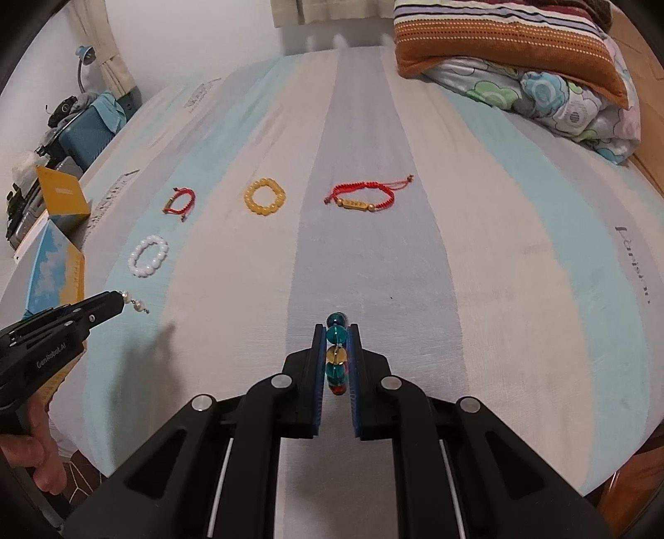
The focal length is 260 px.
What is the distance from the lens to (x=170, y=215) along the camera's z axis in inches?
12.72

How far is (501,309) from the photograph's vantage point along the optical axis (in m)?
0.203

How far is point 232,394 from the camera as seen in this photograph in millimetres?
187

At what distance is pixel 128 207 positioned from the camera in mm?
367

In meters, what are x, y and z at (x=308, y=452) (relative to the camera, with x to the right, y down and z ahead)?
(-0.023, 0.139, 0.161)

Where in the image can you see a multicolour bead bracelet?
[335, 357]

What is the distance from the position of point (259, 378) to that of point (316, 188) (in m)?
0.231

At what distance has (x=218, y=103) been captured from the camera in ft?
1.988

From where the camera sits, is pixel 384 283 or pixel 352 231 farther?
pixel 352 231

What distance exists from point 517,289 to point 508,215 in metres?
0.105

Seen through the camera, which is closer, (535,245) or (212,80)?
(535,245)

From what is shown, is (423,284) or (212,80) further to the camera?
(212,80)

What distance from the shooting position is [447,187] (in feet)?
0.969

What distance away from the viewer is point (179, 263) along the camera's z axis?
0.267 m

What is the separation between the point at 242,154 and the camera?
0.395 metres

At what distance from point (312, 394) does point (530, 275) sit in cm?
25.7

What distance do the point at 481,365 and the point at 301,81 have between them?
78.9 cm

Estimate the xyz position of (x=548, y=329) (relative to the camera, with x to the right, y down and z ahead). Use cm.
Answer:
(20.4, 5.7, 18.3)
